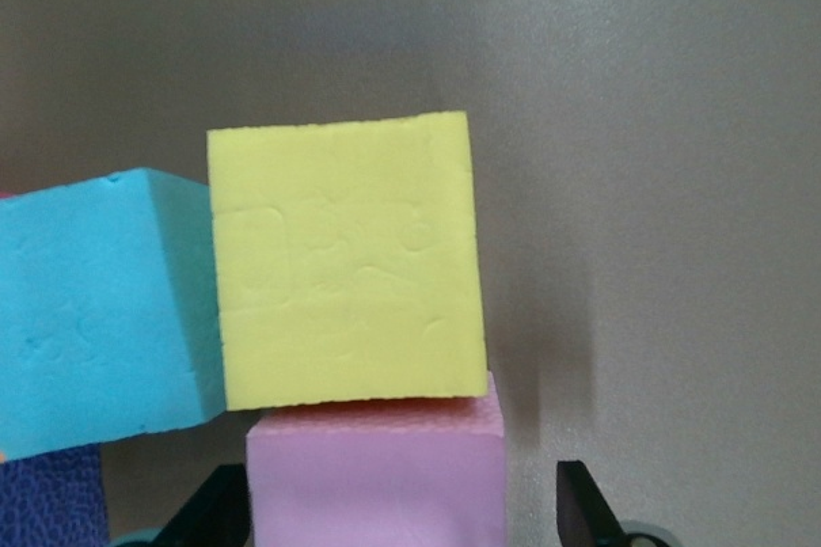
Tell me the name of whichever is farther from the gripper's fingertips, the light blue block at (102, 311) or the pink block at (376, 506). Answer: The light blue block
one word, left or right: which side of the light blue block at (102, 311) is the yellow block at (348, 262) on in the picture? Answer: Right
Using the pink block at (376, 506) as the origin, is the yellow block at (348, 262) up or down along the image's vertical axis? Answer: Up
